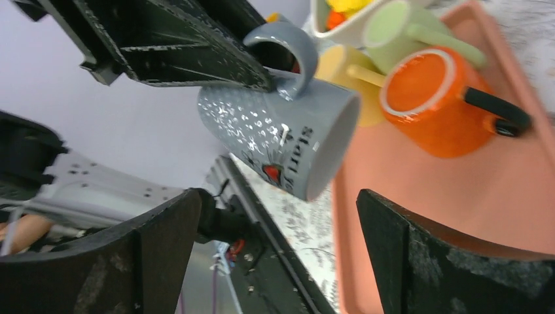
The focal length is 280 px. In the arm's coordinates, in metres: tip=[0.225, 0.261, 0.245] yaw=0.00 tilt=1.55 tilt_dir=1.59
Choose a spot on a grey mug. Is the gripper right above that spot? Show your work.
Grey mug: at (279, 131)
Spot straight below the gripper: (286, 198)
Gap right in the picture ≈ 0.020 m, ignoring height (the point only appears left of the landing spot because of the viewpoint)
Gap up in the picture ≈ 0.021 m
Picture right, in the arm's axes = (cos(yaw), sin(yaw)) = (cos(0.00), sin(0.00)) = (1.000, 0.000)
Picture up, in the arm's axes = (-sin(yaw), cos(yaw)) = (0.000, 1.000)
Move = gap right × picture right + gap up × picture up = 0.020 × (1.000, 0.000) + 0.021 × (0.000, 1.000) = (0.020, 0.021) m
Target = tip + move = (0.225, 0.261) + (0.020, 0.021) = (0.245, 0.282) m
Length of the move = √(0.020² + 0.021²) = 0.029 m
Lined up (within 0.02 m)? 0.029 ≥ 0.02, so no
